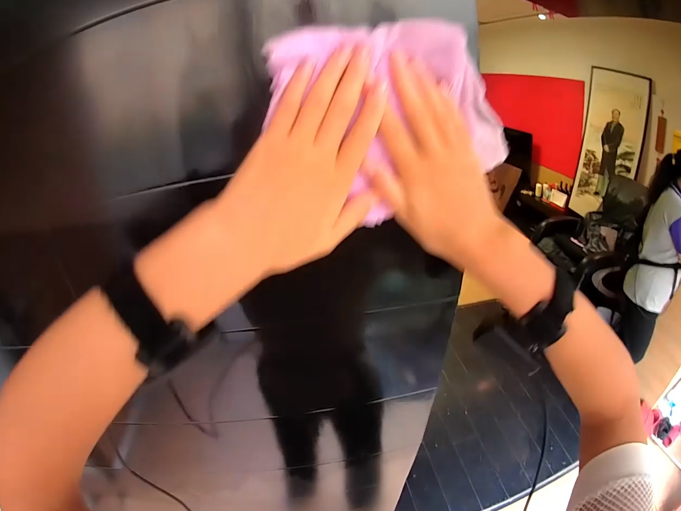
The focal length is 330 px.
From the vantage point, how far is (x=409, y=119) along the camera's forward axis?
221 millimetres

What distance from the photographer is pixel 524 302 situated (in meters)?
0.227

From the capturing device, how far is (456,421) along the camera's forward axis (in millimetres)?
1554

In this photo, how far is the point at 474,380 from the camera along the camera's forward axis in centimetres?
178.8

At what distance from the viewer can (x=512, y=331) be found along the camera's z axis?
0.830 ft

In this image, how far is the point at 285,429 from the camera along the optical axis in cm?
90.0

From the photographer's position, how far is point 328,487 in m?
1.050

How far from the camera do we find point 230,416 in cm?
82.6

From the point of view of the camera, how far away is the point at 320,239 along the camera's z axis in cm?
21.9

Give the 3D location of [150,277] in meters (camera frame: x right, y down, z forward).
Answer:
(-0.094, 0.010, 0.146)
